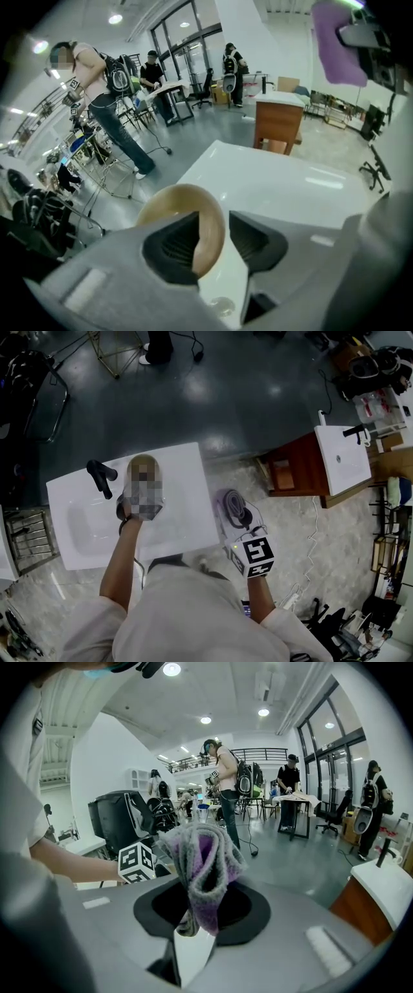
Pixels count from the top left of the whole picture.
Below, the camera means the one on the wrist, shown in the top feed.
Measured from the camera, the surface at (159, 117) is 119.6 inches away.
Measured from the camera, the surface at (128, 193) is 34.5 inches away.
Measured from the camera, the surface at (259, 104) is 27.3 inches away.
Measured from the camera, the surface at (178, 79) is 142.7 inches away.
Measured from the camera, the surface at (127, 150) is 30.7 inches away.
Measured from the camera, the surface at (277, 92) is 33.3 inches away.
